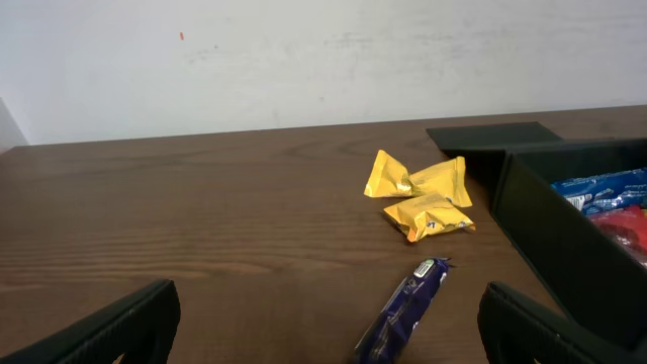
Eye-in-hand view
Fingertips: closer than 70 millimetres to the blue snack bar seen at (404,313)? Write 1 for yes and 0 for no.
0
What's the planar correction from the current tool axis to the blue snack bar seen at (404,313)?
right by 60 millimetres, down by 126 millimetres
